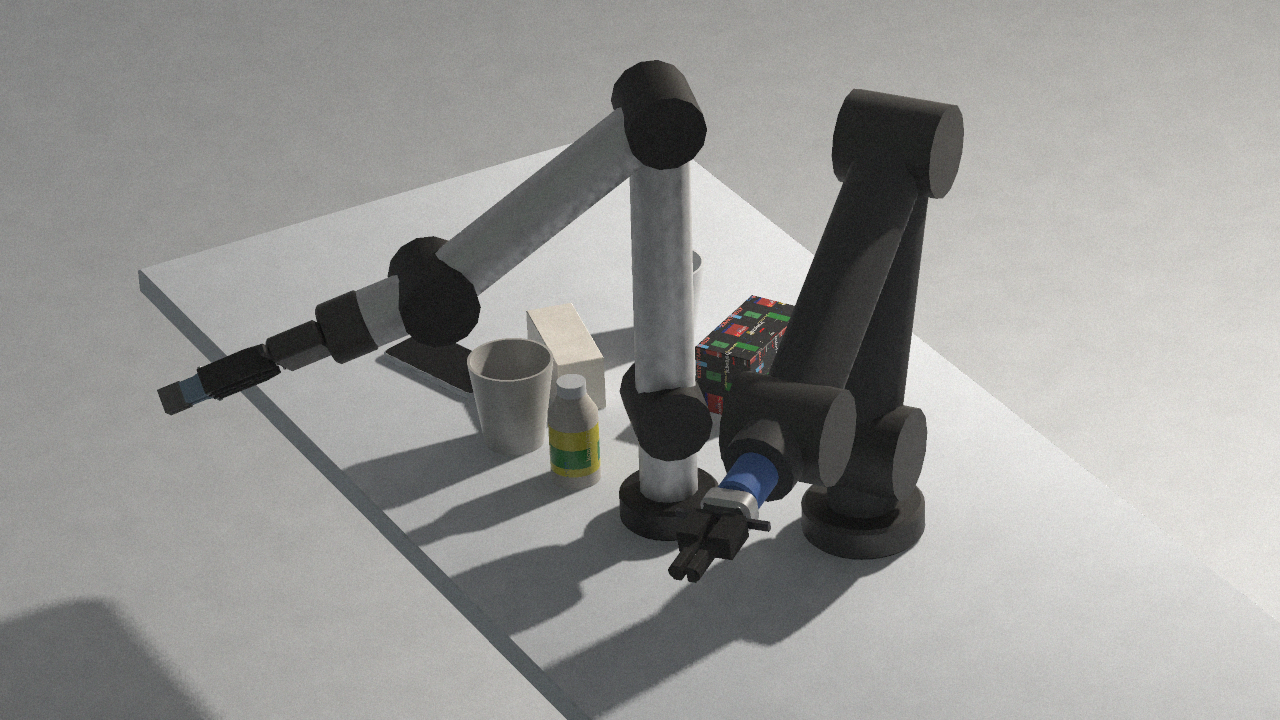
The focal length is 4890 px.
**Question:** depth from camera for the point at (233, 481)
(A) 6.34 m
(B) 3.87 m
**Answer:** A

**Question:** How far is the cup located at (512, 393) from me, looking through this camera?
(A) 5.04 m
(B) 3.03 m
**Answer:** A

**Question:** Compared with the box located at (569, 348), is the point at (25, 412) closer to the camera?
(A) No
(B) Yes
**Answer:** A

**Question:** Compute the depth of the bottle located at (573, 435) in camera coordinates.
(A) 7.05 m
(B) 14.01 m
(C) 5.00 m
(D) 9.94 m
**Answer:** C

